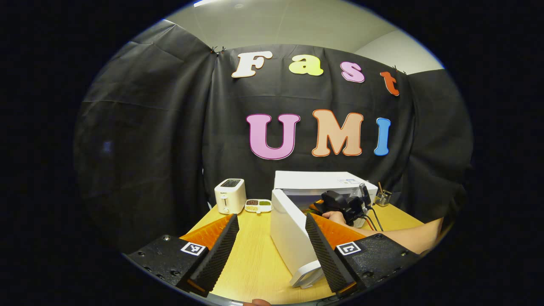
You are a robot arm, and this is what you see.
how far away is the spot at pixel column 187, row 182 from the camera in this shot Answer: About 67.5 cm
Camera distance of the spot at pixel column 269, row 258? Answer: About 33.1 cm
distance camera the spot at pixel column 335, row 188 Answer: About 44.1 cm
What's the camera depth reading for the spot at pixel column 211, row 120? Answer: About 79.2 cm
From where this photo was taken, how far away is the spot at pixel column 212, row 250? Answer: About 6.8 cm
